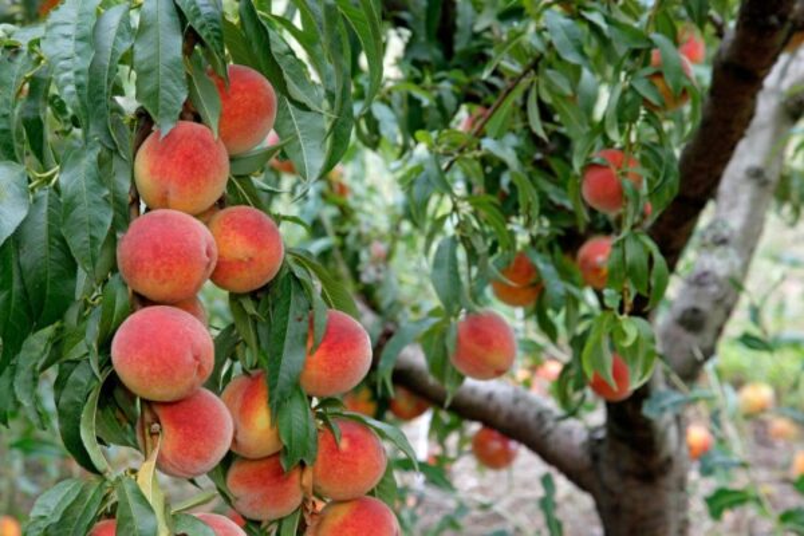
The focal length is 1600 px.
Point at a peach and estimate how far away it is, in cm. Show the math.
Pixel: (162, 354)
Edges: (111, 345), (213, 362)
Size in the image = sqrt((213 - 111)**2 + (362 - 345)**2) = 103 px
Real size ~ 7.1 cm
Depth = focal length * real size / size in the image = 1600 * 7.1 / 103 = 110.3 cm
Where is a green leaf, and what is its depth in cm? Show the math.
Pixel: (85, 207)
Edges: (81, 146), (95, 279)
Size in the image = sqrt((95 - 81)**2 + (279 - 146)**2) = 134 px
Real size ~ 9.1 cm
Depth = focal length * real size / size in the image = 1600 * 9.1 / 134 = 108.7 cm
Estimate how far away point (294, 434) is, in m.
1.16
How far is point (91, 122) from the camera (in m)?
1.08
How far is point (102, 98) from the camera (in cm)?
107.7
